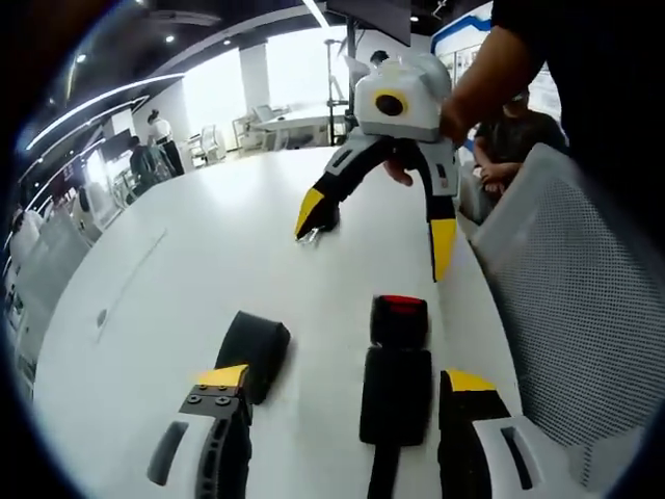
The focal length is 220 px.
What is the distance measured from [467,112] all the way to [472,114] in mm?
10

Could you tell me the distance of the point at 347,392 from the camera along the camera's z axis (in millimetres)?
160

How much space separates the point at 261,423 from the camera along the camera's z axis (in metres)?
0.139

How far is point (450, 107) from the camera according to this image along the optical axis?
0.580 ft

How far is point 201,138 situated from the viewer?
9.540 ft

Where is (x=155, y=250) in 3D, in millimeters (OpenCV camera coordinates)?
(-385, -33, 331)

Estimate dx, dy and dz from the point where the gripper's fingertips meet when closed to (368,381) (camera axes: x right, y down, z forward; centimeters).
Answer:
(1.5, 2.5, 2.9)

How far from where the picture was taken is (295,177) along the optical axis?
0.483 metres

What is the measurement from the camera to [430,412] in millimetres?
140

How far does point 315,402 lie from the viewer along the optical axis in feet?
0.506

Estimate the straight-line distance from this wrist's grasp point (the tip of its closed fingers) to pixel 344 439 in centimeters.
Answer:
7.6

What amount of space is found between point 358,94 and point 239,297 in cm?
24.6

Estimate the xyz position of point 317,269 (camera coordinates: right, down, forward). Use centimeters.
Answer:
(-3.0, 0.5, 26.2)

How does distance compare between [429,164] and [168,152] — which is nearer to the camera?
[429,164]

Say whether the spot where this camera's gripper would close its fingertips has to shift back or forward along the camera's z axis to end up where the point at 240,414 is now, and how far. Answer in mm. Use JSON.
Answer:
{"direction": "back", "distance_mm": 52}

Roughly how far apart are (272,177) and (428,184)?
0.441 metres

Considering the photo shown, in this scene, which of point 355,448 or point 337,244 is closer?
point 355,448

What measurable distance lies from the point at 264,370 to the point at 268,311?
7.9 centimetres

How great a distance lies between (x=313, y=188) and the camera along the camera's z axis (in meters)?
0.211

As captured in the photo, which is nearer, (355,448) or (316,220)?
(355,448)

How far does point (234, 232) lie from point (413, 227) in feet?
0.946

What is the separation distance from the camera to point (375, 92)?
0.451ft

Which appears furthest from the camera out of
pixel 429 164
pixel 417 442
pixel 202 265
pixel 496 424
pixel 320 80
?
pixel 320 80

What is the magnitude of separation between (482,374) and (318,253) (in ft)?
0.773

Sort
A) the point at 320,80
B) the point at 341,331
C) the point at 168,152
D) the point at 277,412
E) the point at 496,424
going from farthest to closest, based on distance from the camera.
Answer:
the point at 320,80 > the point at 168,152 > the point at 341,331 > the point at 277,412 > the point at 496,424

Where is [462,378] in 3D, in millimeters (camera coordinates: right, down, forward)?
(58, 54, 84)

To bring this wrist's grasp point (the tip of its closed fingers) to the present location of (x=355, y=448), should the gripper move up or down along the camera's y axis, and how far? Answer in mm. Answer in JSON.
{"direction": "down", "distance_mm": 80}
